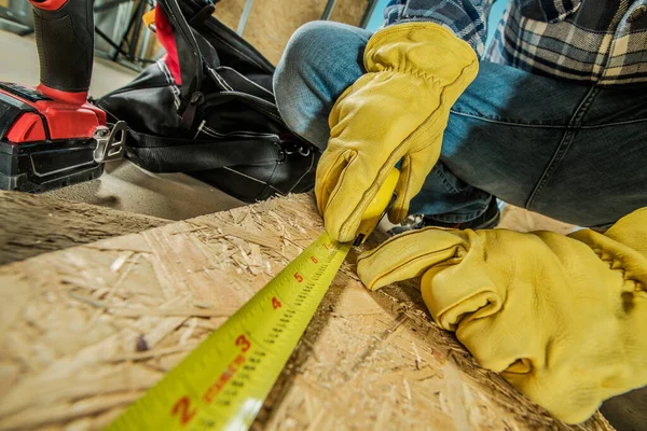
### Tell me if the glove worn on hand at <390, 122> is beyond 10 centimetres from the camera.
Yes

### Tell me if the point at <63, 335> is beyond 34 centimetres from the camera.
No

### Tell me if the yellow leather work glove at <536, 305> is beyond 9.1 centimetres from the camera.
Yes

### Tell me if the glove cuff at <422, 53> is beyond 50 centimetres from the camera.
No

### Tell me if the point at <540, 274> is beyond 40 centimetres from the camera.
No

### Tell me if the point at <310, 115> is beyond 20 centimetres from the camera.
Yes

